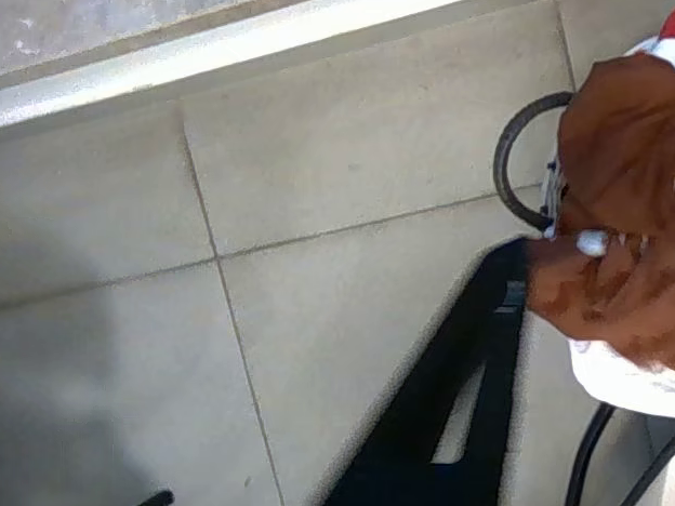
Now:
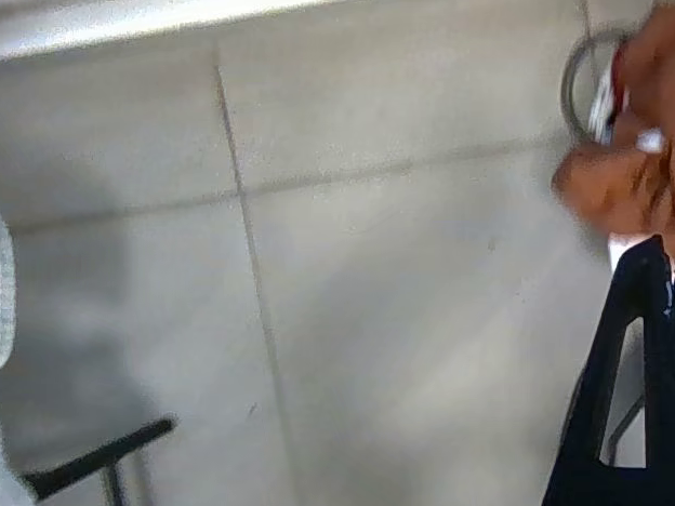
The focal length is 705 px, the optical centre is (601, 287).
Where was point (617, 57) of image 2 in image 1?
[560, 128]
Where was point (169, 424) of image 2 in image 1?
[166, 499]
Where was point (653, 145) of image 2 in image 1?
[595, 247]
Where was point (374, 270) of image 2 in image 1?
[357, 335]
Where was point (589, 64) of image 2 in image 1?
[532, 131]
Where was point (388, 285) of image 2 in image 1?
[373, 350]
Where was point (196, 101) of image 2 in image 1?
[163, 164]
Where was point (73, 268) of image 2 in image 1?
[62, 342]
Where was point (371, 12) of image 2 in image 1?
[332, 57]
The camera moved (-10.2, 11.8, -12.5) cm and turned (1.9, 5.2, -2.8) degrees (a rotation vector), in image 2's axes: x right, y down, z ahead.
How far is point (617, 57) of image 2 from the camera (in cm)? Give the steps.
Match in image 1: (560, 128)
Lens distortion: small
Corrected for the turn = (560, 128) rotated by (-1.9, -5.2, 2.8) degrees = (503, 148)
Shift in x = 503 - 617 = -114 px
Pixels from centre = 503 - 601 = -98 px
Depth = (focal length * move right - pixels from centre * move ahead) / shift = (705 * (-10.2) - (-98) * (-12.5)) / (-114) = (-7191 - 1225) / (-114) = -8416 / (-114) = 73.8 cm
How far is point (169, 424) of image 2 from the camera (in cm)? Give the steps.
Match in image 1: (166, 499)
Lens distortion: small
Corrected for the turn = (166, 499) rotated by (-1.9, -5.2, 2.8) degrees = (55, 515)
Shift in x = 55 - 169 = -114 px
Pixels from centre = 55 - 601 = -546 px
Depth = (focal length * move right - pixels from centre * move ahead) / shift = (705 * (-10.2) - (-546) * (-12.5)) / (-114) = (-7191 - 6825) / (-114) = -14016 / (-114) = 122.9 cm
